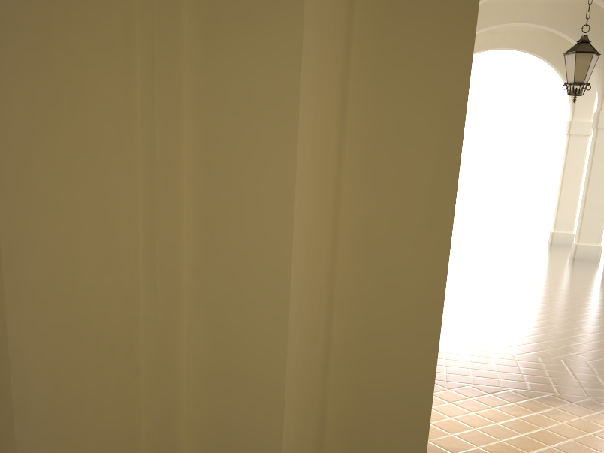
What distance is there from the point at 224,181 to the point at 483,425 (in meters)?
4.96

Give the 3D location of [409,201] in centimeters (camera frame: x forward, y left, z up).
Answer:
(270, -43, 9)

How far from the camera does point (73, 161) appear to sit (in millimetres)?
1324

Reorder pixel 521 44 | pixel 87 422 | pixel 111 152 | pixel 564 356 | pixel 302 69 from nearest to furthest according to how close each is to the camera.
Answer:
pixel 87 422 < pixel 111 152 < pixel 302 69 < pixel 564 356 < pixel 521 44

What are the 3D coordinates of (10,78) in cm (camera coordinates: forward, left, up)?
(113, 47, 24)

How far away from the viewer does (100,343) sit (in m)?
1.44

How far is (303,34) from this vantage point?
1739 millimetres

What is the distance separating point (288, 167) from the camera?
5.81ft

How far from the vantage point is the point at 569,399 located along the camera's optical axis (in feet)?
22.4

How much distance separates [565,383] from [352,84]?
592 cm

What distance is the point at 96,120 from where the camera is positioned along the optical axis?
4.63 feet

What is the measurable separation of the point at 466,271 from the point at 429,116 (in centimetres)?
1348

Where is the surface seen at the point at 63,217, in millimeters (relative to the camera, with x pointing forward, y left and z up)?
(1287, 459, 16)

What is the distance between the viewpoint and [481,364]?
313 inches

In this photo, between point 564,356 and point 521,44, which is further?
point 521,44

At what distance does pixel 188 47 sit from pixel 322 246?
2.69 feet

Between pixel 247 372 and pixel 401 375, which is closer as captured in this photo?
pixel 247 372

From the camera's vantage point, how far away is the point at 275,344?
71.5 inches

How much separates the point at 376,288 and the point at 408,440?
0.69m

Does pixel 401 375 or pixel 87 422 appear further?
pixel 401 375

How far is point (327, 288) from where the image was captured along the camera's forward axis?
2.53m

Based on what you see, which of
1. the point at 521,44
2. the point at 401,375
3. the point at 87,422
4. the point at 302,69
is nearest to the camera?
the point at 87,422

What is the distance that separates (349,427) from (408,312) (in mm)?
580
